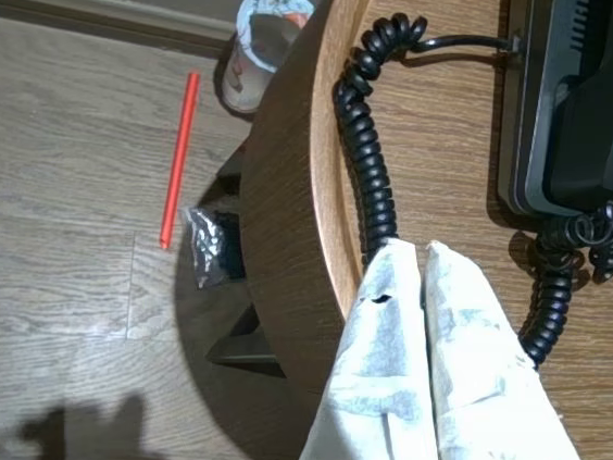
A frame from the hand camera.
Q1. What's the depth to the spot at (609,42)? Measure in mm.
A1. 313 mm

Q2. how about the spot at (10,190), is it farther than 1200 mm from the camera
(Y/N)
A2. N

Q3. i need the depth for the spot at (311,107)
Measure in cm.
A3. 33.1 cm

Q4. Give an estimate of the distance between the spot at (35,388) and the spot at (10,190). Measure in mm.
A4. 238 mm

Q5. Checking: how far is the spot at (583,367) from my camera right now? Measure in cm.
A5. 36.3 cm

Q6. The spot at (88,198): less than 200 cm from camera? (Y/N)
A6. Y

